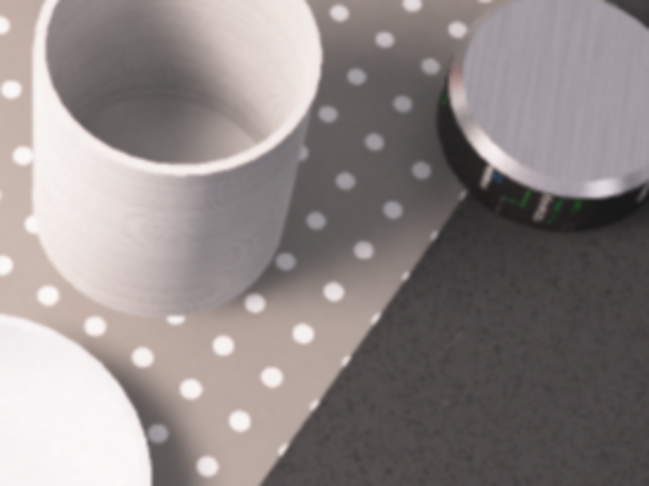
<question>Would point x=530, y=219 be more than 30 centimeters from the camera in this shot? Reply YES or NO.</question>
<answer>YES</answer>
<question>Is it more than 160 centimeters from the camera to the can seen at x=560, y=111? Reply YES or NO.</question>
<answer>NO</answer>
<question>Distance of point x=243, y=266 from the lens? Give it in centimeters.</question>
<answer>Approximately 71.1 centimeters</answer>
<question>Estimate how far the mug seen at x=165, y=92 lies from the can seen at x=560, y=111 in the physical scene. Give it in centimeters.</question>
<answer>Approximately 14.0 centimeters</answer>
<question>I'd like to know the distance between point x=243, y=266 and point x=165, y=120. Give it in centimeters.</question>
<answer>Approximately 7.5 centimeters</answer>
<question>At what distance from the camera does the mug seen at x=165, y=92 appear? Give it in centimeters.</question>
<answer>Approximately 75.7 centimeters</answer>
